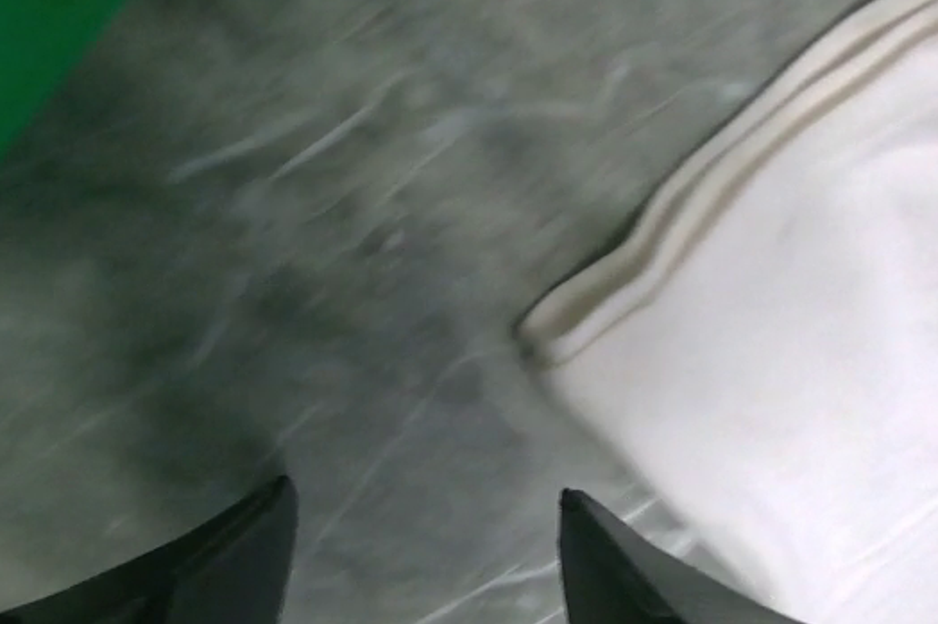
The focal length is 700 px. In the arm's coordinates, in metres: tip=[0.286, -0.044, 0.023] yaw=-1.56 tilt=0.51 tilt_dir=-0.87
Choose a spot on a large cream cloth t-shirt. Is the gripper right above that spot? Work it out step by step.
Large cream cloth t-shirt: pixel (799, 345)
Where the gripper would land: (401, 462)
Gap right in the picture ≈ 0.110 m
Gap up in the picture ≈ 0.013 m
Picture right, in the arm's axes = (cos(yaw), sin(yaw)) = (cos(-1.56), sin(-1.56)) = (0.011, -1.000)
Picture up, in the arm's axes = (-sin(yaw), cos(yaw)) = (1.000, 0.011)
Move = gap right * picture right + gap up * picture up = 0.110 * (0.011, -1.000) + 0.013 * (1.000, 0.011) = (0.014, -0.110) m
Target = tip + move = (0.286, -0.044) + (0.014, -0.110) = (0.300, -0.154) m
Length of the move = sqrt(0.014^2 + (-0.110)^2) = 0.111 m
Lined up (within 0.02 m)? 0.111 >= 0.02, so no
